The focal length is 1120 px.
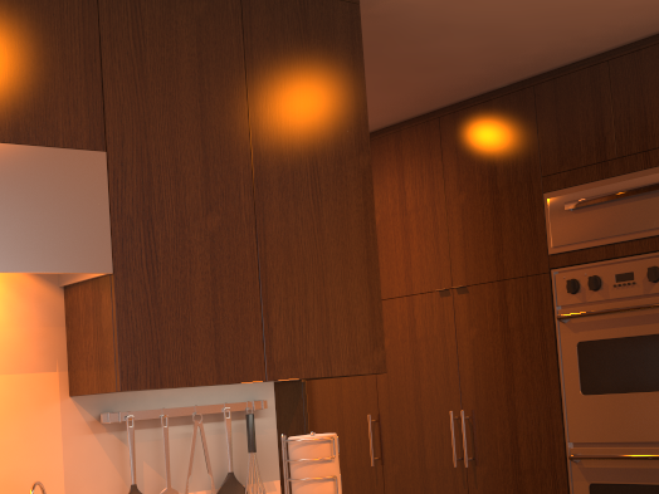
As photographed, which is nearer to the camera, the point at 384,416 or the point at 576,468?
the point at 576,468

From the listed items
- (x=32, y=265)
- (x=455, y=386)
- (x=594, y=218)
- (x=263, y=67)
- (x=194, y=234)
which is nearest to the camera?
(x=32, y=265)

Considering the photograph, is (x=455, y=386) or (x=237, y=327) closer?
(x=237, y=327)

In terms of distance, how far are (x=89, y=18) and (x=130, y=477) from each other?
4.15 ft

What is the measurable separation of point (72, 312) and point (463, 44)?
188 cm

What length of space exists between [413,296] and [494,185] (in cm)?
73

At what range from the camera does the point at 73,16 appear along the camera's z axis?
2970 mm

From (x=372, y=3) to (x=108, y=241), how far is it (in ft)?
4.34

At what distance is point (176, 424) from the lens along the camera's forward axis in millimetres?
3312

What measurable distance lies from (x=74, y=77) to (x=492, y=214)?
2.35 meters

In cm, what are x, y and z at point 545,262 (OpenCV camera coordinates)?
(90, 6, 459)

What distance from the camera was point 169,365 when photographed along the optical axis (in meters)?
2.98

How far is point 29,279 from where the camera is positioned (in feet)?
10.2

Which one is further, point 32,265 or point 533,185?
point 533,185

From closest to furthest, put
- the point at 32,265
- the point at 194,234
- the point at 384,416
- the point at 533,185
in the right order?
the point at 32,265 < the point at 194,234 < the point at 533,185 < the point at 384,416

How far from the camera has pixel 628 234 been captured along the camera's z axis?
167 inches

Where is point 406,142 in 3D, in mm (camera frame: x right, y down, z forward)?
(369, -495, 5316)

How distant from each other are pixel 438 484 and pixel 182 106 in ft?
8.58

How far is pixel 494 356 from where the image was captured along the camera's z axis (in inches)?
189

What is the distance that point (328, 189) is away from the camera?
3.39 m

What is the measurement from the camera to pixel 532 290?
4.64 metres

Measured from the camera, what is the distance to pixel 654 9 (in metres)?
3.92

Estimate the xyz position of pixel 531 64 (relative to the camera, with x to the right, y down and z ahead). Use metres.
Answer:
(0.82, -0.74, 4.54)
